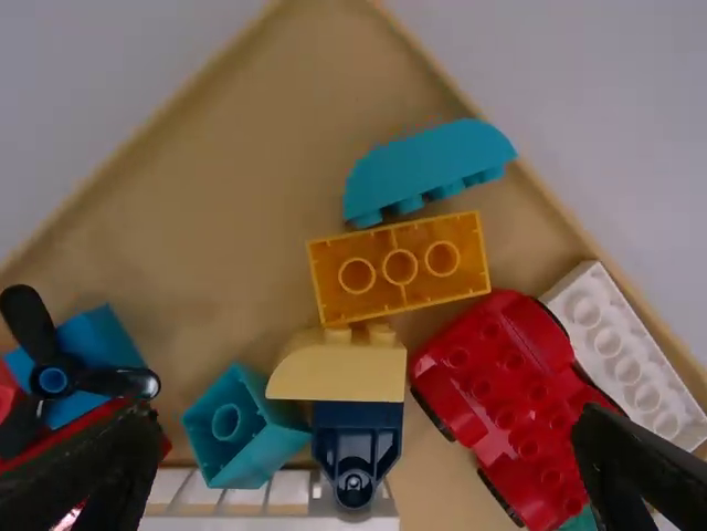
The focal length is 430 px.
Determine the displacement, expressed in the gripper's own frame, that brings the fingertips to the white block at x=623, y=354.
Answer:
11.0 cm right, 3.9 cm down, 7.7 cm forward
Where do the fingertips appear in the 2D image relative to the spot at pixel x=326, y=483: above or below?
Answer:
above
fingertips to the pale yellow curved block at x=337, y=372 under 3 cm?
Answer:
no
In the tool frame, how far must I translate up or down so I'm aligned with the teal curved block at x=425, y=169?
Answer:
3.7 cm up
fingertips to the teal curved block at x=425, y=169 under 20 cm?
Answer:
yes
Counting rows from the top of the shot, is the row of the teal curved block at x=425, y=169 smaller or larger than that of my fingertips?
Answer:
smaller
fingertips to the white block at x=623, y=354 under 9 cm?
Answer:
no
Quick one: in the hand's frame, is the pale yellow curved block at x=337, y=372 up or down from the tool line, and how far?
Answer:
2.7 cm down
